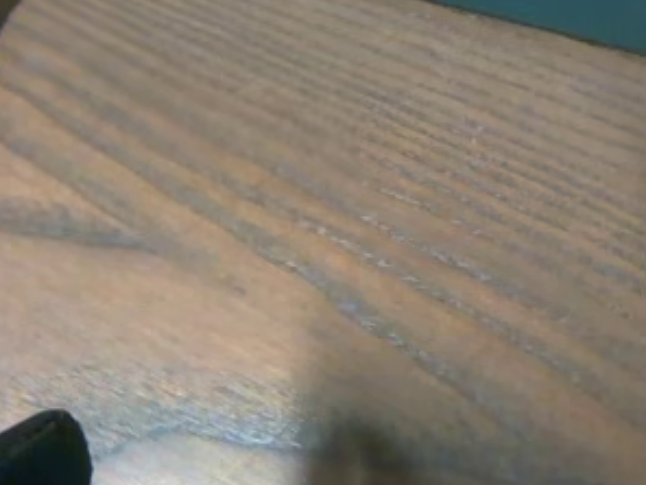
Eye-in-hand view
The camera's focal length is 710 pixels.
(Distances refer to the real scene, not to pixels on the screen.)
1. Any idea how far point (557, 33) is from point (5, 280)? Round it. Answer in a sentence.
The distance from point (557, 33) to point (5, 280) is 15 cm.
2. How far into the scene is point (387, 129), counting from the camera? Round it. Answer in a sentence.
Point (387, 129) is at a depth of 18 cm.
3. How far from the camera would you say point (105, 247) is? Round it. Answer in a sentence.
In this image, the depth of point (105, 247) is roughly 18 cm.
